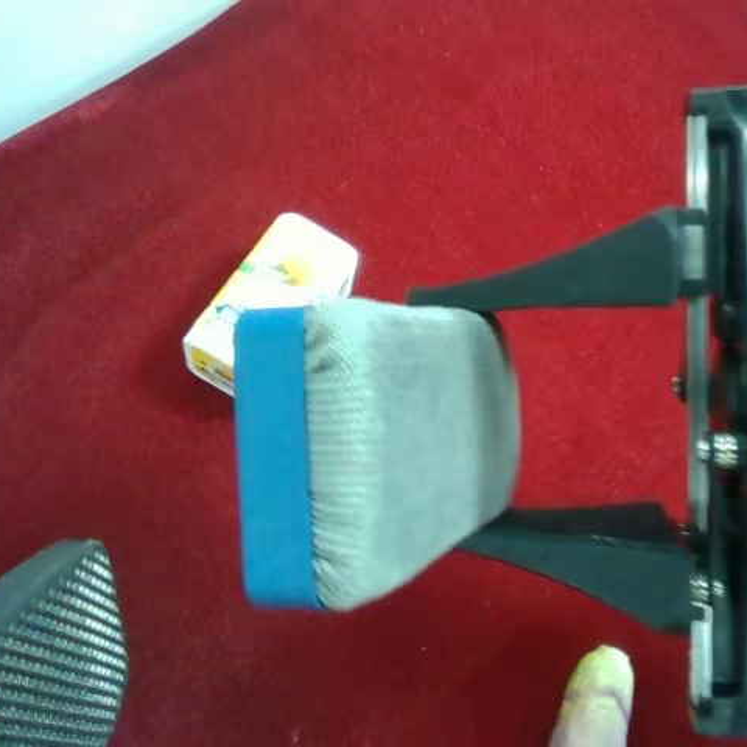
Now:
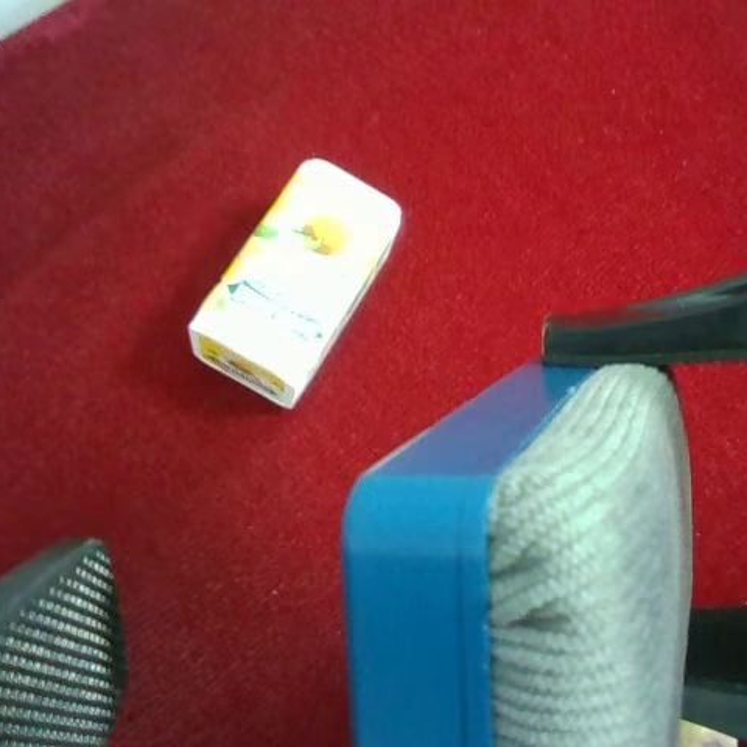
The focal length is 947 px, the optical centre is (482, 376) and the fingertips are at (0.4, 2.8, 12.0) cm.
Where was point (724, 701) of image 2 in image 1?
[532, 546]
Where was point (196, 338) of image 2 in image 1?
[189, 350]
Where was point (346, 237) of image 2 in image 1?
[311, 272]
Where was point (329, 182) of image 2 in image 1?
[300, 230]
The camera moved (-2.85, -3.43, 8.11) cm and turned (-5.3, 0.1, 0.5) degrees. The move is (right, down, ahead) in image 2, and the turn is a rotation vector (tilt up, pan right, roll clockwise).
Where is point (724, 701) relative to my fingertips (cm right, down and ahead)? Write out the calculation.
Same point in image 1: (532, 546)
Lens distortion: small
With the camera's turn undone = (532, 546) rotated by (5.3, -0.1, -0.5) degrees = (531, 456)
Disparity in y = 456 - 701 = -245 px
Pixels from centre = 456 - 376 = 80 px
Depth = (focal length * move down - pixels from centre * move ahead) / disparity = (947 * (-3.43) - 80 * 8.11) / (-245) = (-3248.21 - 648.8) / (-245) = -3897.01 / (-245) = 15.9 cm
Right of the camera = (x - centre x) * depth / focal length = (724 - 482) * 15.9 / 947 = 4.1 cm
Down from the camera = (y - centre y) * depth / focal length = (701 - 376) * 15.9 / 947 = 5.5 cm
From the fingertips = (right, down, depth) - fingertips = (4.1, 5.5, 15.9) - (0.4, 2.8, 12.0) = (3.7, 2.7, 3.9) cm
Between the fingers? no
